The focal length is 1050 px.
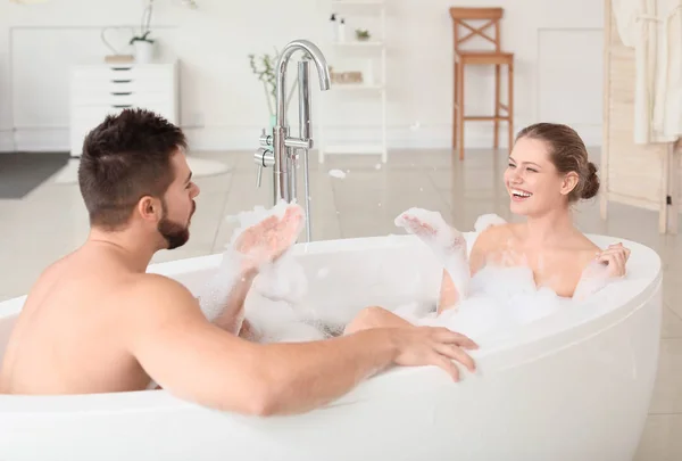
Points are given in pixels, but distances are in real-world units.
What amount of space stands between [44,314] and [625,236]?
3531 millimetres

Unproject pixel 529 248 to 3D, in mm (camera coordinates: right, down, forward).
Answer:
(442, 43, 2463)

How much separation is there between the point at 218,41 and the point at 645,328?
5.60 metres

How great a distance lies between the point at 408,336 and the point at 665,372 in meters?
1.51

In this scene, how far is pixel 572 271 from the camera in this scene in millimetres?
2348

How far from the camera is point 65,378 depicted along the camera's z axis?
1570 millimetres

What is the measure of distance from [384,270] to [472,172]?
384 centimetres

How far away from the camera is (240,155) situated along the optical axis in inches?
283

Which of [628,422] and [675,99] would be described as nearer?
[628,422]

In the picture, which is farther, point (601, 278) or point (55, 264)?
point (601, 278)

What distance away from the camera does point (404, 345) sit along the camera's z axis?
1.63 meters

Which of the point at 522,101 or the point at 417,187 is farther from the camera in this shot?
the point at 522,101

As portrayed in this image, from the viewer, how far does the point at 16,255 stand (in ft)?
14.4

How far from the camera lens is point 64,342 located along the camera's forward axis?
1.55m

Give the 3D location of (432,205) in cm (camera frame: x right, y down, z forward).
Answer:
(47, -13, 538)

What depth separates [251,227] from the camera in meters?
1.97

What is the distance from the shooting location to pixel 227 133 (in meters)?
7.39

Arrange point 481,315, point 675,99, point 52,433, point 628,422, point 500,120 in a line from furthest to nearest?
point 500,120 > point 675,99 > point 481,315 > point 628,422 > point 52,433

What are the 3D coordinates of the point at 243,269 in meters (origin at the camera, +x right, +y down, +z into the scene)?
(-0.19, 0.08, 2.04)

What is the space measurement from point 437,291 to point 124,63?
183 inches

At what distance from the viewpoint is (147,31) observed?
713 centimetres

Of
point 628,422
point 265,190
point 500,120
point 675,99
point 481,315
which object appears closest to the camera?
point 628,422

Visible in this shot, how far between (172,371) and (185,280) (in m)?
0.85
